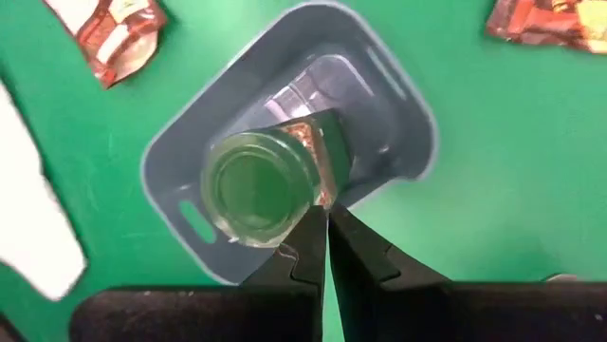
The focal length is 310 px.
Prompt: Which is the closer of the two, the greenish jar at x=258, y=186 or the spot at x=588, y=132?
A. the greenish jar at x=258, y=186 B. the spot at x=588, y=132
Response: A. the greenish jar at x=258, y=186

Prompt: Which is the closer of the two, the spot at x=339, y=220 or the spot at x=112, y=68?
A. the spot at x=339, y=220 B. the spot at x=112, y=68
Response: A. the spot at x=339, y=220

Prompt: Which is the closer of the two, the spot at x=269, y=35 or the spot at x=579, y=258?
A. the spot at x=579, y=258 B. the spot at x=269, y=35
Response: B. the spot at x=269, y=35

Prompt: Which is the closer of the two, the spot at x=160, y=259 or the spot at x=292, y=154?
A. the spot at x=292, y=154 B. the spot at x=160, y=259
Response: A. the spot at x=292, y=154

